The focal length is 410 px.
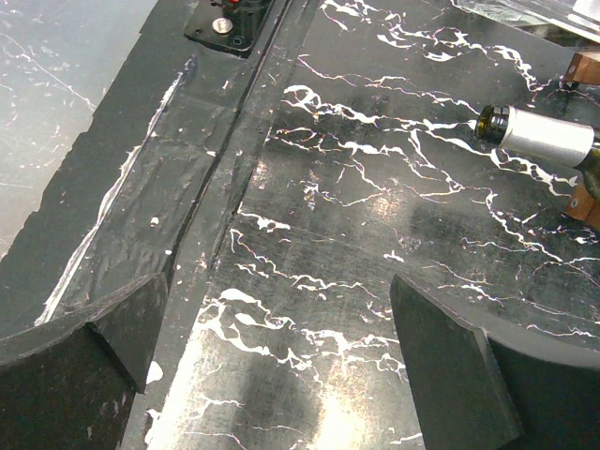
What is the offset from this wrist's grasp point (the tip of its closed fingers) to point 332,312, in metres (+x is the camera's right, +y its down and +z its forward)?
(0.032, 0.046, 0.160)

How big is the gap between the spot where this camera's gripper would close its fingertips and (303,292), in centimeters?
16.7

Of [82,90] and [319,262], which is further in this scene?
[82,90]

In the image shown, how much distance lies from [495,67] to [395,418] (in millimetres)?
352

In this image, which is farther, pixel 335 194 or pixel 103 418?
pixel 335 194

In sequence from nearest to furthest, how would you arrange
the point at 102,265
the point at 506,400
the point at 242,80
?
the point at 506,400
the point at 102,265
the point at 242,80

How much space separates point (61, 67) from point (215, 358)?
0.31 meters

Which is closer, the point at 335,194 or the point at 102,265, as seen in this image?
the point at 102,265

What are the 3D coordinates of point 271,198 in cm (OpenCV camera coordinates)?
(-2.5, -2.2, 34.2)

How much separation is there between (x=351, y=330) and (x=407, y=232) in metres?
0.10

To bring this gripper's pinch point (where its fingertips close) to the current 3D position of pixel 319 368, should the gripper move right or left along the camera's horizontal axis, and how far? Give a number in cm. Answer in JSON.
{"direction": "right", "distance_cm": 2.2}

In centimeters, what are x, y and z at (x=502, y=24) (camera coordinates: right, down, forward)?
(21.7, -21.6, 44.5)

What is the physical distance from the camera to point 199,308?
0.998 ft

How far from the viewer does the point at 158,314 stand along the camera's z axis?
0.459 feet

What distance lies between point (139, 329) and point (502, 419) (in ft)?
0.32

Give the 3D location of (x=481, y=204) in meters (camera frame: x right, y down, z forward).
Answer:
(0.156, -0.017, 0.357)

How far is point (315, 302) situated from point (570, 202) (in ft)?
0.78

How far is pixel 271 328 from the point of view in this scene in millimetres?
300

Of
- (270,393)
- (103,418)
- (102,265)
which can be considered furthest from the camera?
(102,265)

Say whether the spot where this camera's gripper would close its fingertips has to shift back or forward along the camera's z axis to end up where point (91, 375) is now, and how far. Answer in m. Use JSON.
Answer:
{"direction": "back", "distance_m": 0.059}

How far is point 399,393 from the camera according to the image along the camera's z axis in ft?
0.95

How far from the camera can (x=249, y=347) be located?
0.29m

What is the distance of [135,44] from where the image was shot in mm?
392

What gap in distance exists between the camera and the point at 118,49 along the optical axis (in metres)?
0.39

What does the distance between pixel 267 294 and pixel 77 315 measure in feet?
0.71

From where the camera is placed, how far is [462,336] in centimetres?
9.1

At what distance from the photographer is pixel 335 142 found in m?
0.37
